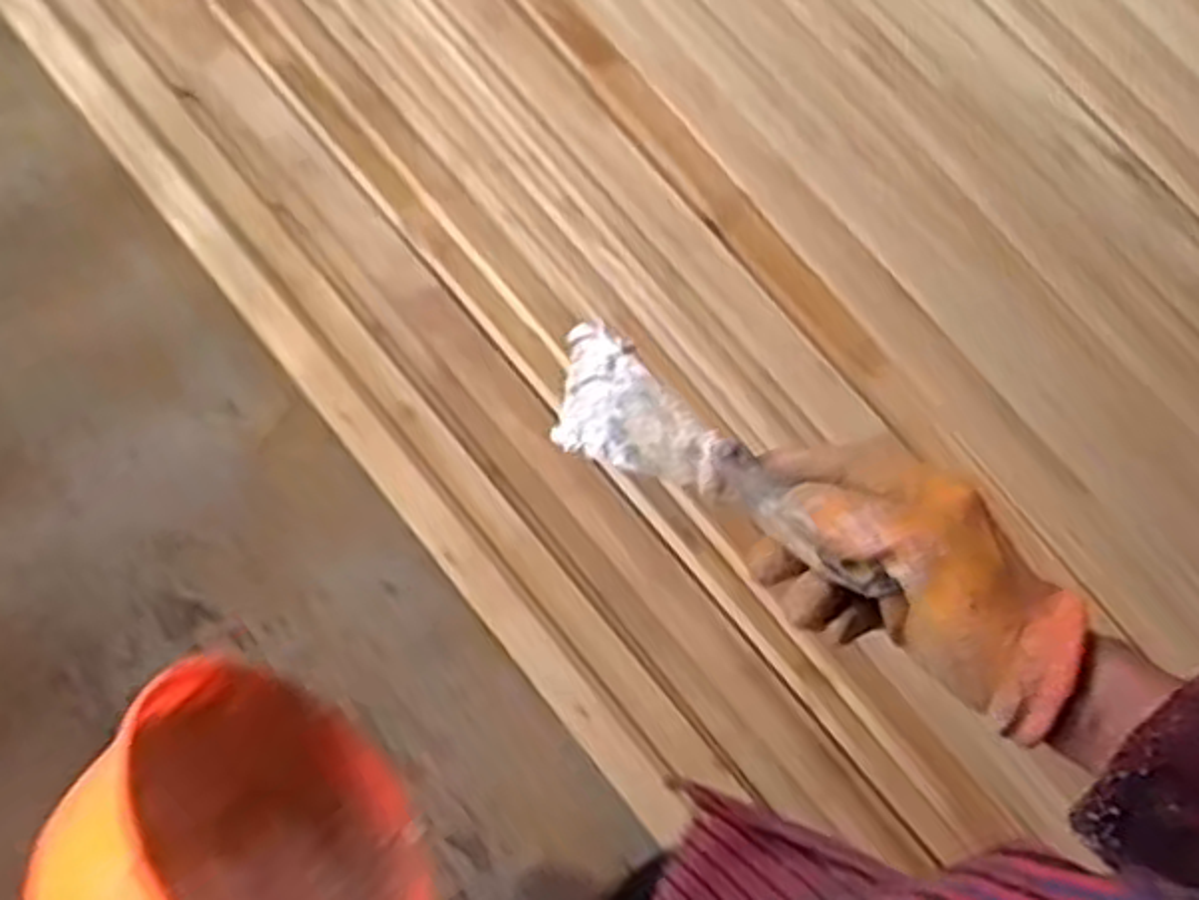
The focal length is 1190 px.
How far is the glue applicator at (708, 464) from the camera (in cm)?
57.2
